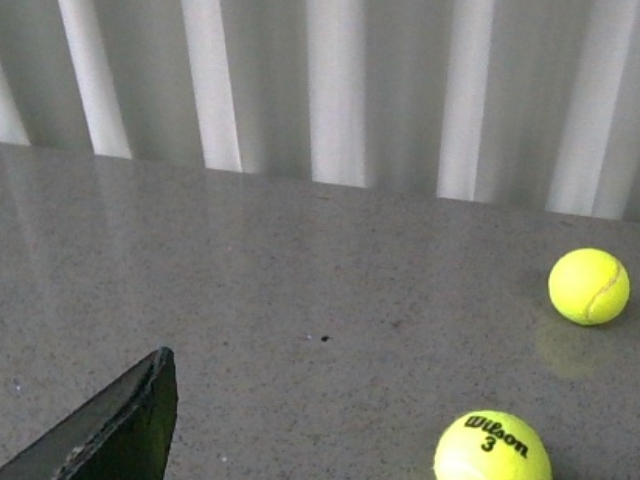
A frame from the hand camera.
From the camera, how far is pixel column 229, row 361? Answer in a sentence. The distance between the camera and pixel column 229, row 361 comes out to 500mm.
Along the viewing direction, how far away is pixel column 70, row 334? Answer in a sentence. The photo places pixel column 70, row 334 at a depth of 531mm.
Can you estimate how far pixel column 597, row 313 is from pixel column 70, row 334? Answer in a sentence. In the real scene, pixel column 70, row 334 and pixel column 597, row 313 are separated by 443mm, point to point.
